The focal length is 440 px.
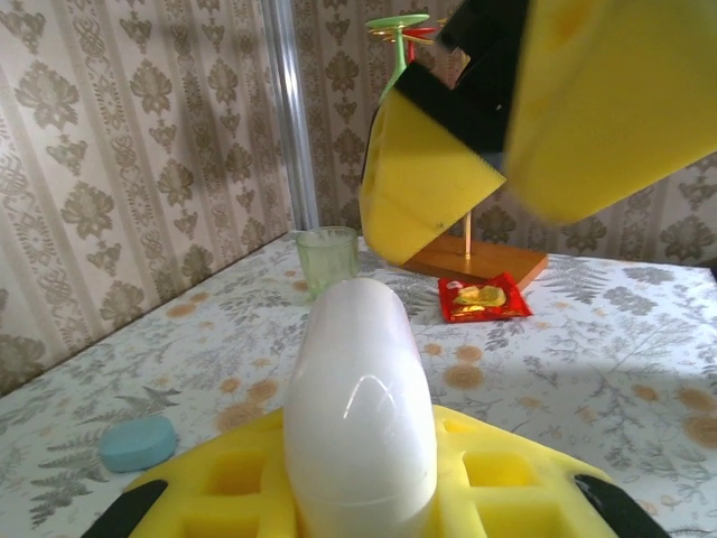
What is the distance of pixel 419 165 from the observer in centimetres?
15.5

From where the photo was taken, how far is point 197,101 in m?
0.68

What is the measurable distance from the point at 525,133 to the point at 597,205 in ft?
0.06

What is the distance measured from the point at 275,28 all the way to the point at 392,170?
75.9 cm

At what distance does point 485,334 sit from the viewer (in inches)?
19.77

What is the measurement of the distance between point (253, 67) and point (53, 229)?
1.453ft

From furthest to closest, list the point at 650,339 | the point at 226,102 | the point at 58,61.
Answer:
1. the point at 226,102
2. the point at 58,61
3. the point at 650,339

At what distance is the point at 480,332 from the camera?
1.667 ft

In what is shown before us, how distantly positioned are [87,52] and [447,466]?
64.7 centimetres

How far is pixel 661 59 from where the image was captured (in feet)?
0.20

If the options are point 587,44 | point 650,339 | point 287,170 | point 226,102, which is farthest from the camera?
point 287,170

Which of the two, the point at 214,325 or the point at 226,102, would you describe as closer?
the point at 214,325

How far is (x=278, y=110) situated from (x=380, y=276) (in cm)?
40.9

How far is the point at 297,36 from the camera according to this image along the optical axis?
797 millimetres

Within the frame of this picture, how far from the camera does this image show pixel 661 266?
61.6 cm

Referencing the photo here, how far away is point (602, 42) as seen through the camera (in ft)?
0.20

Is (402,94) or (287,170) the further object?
(287,170)

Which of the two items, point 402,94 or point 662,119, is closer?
point 662,119

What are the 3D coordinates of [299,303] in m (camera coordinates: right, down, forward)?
(-0.088, 0.047, 0.612)

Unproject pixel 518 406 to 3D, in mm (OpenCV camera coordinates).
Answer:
(141, 124, 394)

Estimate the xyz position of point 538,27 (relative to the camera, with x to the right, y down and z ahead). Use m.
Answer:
(0.031, -0.043, 0.076)

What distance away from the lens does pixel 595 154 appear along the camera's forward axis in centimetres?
6.8

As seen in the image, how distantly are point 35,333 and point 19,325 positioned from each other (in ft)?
0.07
